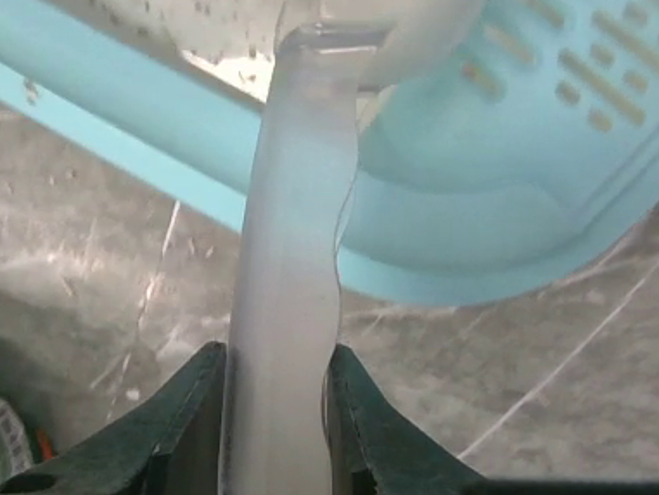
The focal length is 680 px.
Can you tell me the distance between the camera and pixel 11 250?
0.328 m

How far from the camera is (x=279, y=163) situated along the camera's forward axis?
0.505 ft

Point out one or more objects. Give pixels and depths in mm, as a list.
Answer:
- translucent scoop (289, 262): 144 mm

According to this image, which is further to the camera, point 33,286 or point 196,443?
point 33,286

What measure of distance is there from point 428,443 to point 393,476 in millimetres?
14

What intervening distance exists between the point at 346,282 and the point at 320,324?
8.9 centimetres

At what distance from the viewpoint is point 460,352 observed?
1.080ft

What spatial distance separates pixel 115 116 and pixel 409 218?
0.090m

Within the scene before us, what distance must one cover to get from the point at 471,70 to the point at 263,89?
12.1 centimetres

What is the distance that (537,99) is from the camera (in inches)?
8.00

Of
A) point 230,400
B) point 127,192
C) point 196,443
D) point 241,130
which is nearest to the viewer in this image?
point 196,443

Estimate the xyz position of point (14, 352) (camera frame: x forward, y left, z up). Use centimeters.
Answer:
(33.8, 16.1, -5.4)

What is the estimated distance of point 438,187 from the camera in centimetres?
20.2

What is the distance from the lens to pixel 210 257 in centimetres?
32.5

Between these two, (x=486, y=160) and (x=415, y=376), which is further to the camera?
(x=415, y=376)

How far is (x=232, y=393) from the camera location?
136 millimetres

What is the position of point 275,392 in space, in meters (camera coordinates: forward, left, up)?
(0.136, 0.011, -0.029)

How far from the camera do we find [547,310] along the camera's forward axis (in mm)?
324
